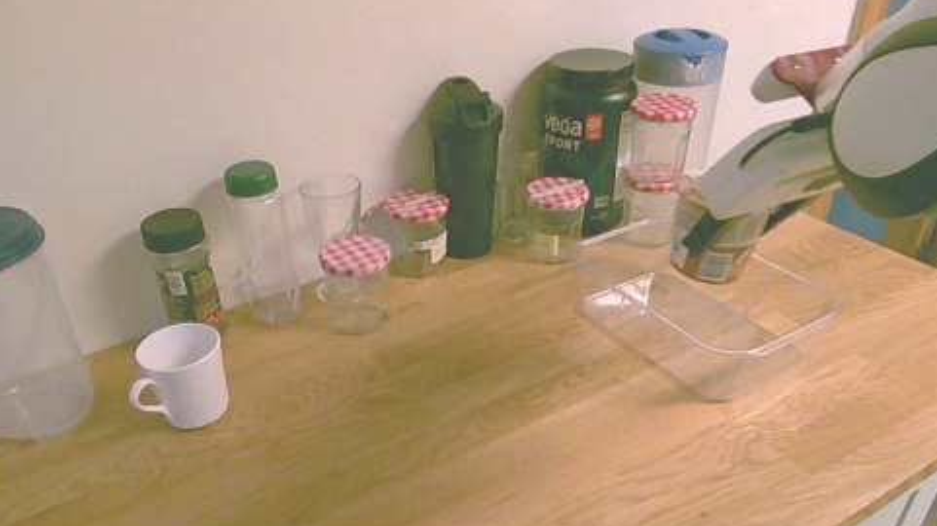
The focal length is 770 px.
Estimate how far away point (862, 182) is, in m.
0.42
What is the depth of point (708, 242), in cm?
66.8
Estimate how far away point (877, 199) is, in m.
0.42
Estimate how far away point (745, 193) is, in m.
0.55
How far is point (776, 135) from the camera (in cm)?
51.3
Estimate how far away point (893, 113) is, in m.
0.39
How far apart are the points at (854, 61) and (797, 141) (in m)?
0.06
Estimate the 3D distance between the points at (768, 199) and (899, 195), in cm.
18.1
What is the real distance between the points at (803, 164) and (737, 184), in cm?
4.4
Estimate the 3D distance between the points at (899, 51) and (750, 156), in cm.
13.6
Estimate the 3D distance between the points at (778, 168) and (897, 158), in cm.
13.7
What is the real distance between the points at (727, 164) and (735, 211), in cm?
3.8
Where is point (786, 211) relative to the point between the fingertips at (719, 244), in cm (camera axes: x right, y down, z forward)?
4.3, -2.3, -3.9
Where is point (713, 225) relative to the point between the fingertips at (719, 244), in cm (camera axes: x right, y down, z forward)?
-2.7, -0.8, -5.8
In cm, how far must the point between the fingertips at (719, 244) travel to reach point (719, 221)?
7.2
